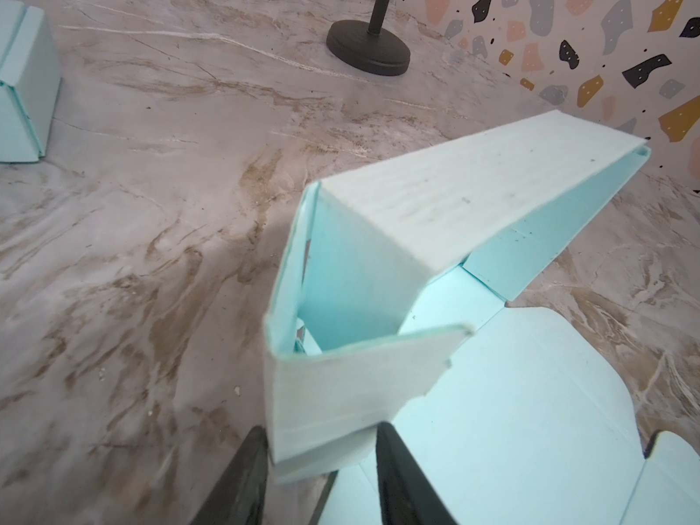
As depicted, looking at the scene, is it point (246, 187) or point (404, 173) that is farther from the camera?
point (246, 187)

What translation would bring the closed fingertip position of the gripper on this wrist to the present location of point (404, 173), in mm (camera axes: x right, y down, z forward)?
(27, -80, 4)

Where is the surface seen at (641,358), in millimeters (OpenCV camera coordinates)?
(204, 64, 229)

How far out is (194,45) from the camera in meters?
0.305

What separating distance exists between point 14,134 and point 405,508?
251 millimetres

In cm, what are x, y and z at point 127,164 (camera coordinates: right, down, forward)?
(-15.1, -6.2, 18.9)

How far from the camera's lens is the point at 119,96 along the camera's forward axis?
225 millimetres

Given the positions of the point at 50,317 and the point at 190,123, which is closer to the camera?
the point at 50,317

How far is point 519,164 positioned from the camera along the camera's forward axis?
0.384ft

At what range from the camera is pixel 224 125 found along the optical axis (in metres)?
0.242

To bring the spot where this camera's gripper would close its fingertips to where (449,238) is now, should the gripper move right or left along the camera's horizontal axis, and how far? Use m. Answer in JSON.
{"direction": "right", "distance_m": 0.034}

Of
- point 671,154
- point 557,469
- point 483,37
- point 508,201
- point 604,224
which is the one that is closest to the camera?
point 508,201

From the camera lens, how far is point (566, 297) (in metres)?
0.243

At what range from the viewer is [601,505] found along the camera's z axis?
0.158 metres

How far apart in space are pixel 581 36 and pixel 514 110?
19.8 centimetres

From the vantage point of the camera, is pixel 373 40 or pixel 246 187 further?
pixel 373 40

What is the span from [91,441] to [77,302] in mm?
63

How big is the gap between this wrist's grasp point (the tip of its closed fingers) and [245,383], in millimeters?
60

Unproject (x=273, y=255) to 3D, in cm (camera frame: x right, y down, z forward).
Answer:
(-4.9, -0.3, 18.2)

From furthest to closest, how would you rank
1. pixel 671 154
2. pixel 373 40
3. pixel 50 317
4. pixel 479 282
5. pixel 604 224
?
1. pixel 671 154
2. pixel 373 40
3. pixel 604 224
4. pixel 479 282
5. pixel 50 317

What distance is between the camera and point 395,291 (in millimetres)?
74

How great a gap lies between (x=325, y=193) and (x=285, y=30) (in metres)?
0.415

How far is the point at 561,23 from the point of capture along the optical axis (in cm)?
52.3

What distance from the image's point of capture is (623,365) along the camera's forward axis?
0.219 metres

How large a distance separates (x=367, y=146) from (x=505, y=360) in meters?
0.200

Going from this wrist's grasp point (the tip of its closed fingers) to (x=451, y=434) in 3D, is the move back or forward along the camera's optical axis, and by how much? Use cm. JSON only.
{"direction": "forward", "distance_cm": 6.2}

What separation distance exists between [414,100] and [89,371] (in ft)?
1.279
